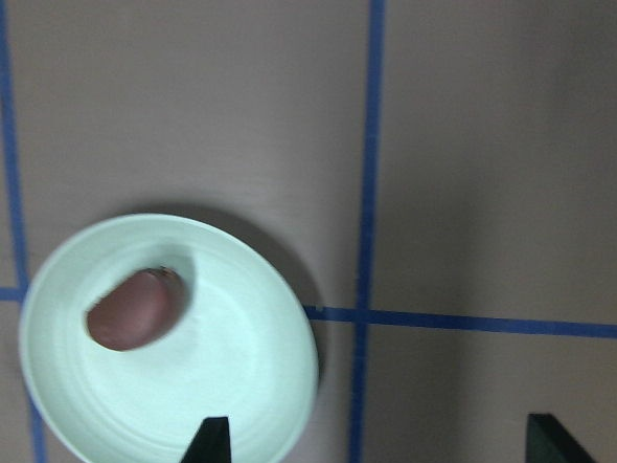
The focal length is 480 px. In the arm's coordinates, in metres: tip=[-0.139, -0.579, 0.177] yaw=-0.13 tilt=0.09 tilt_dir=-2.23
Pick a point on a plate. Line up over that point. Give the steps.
Plate: at (237, 358)
Going straight down, the gripper lands at: (367, 288)
Gap right in the image ≈ -0.093 m
Gap up in the image ≈ -0.051 m
Image right, in the arm's axes = (cos(yaw), sin(yaw)) = (cos(-0.13), sin(-0.13)) = (0.992, -0.130)
Image up, in the arm's axes = (-sin(yaw), cos(yaw)) = (0.130, 0.992)
Move = gap right × image right + gap up × image up = -0.093 × (0.992, -0.130) + (-0.051) × (0.130, 0.992) = (-0.099, -0.039) m
New position = tip + move = (-0.139, -0.579) + (-0.099, -0.039) = (-0.238, -0.618) m
Distance to move = √((-0.099)² + (-0.039)²) = 0.106 m
Already lined up (within 0.02 m)? 0.106 ≥ 0.02, so no
